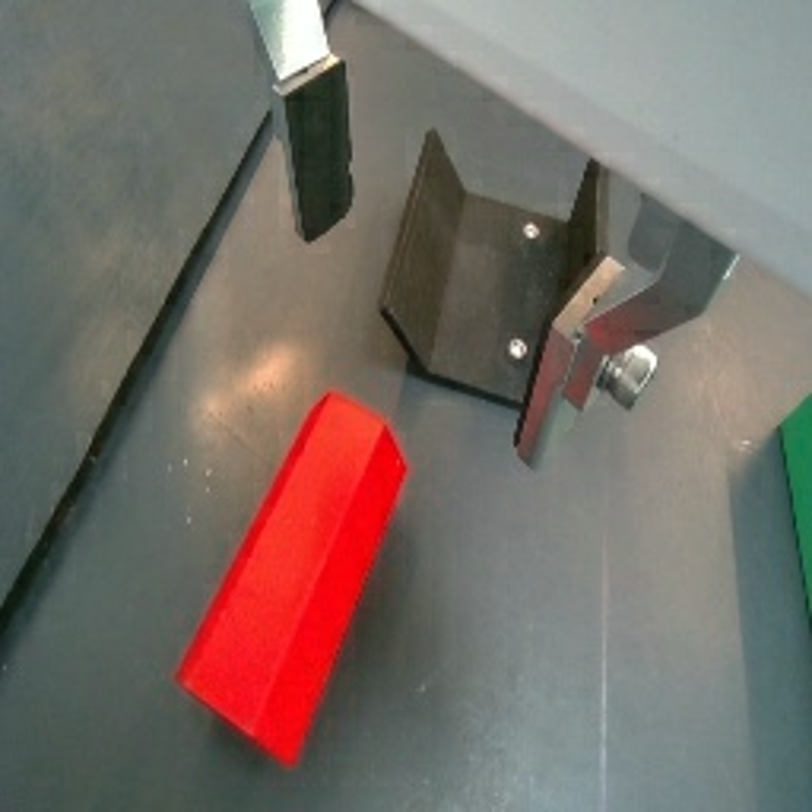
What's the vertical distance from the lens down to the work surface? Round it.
22 cm
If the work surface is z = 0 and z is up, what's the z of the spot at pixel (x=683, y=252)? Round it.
16 cm
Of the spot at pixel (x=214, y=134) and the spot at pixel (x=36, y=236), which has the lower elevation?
The spot at pixel (x=214, y=134)
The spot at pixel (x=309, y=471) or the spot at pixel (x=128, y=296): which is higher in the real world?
The spot at pixel (x=309, y=471)
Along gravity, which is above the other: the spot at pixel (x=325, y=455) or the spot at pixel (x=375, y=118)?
The spot at pixel (x=325, y=455)
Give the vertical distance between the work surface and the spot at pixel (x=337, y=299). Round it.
0 cm
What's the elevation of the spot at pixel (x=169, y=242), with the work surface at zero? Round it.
2 cm
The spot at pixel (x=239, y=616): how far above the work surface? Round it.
4 cm
